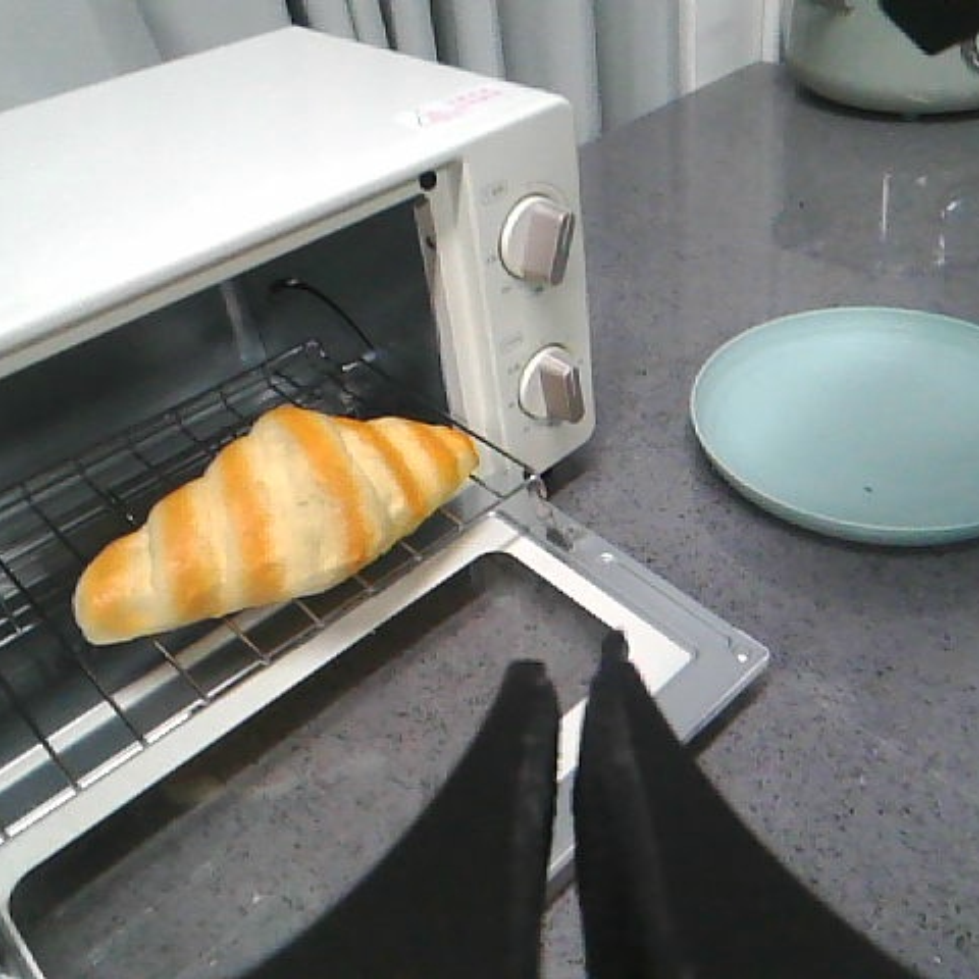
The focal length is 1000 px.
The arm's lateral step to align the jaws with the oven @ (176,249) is 12.2 cm left.
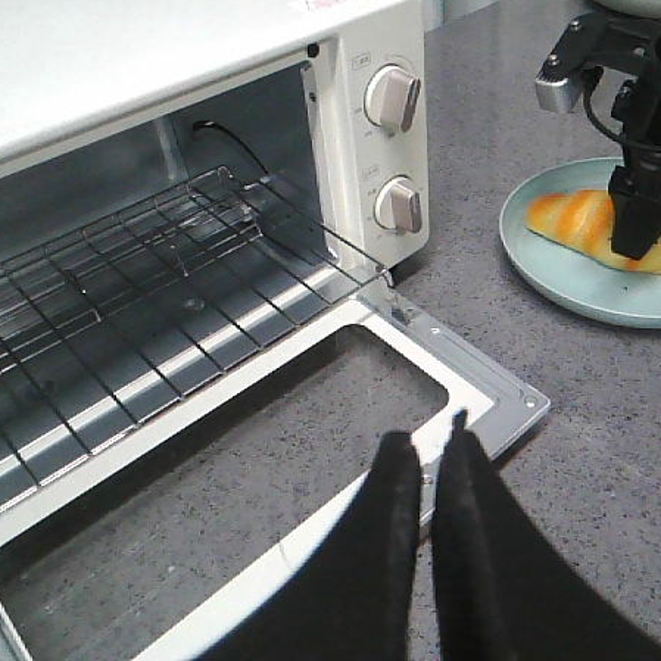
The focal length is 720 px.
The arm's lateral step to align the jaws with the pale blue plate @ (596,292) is 12.2 cm right.
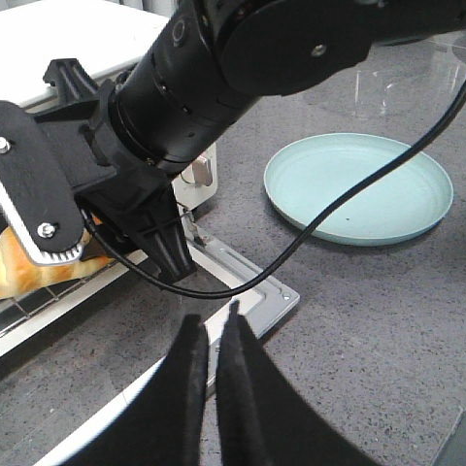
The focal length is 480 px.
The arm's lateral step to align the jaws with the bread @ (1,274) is 14.9 cm left.
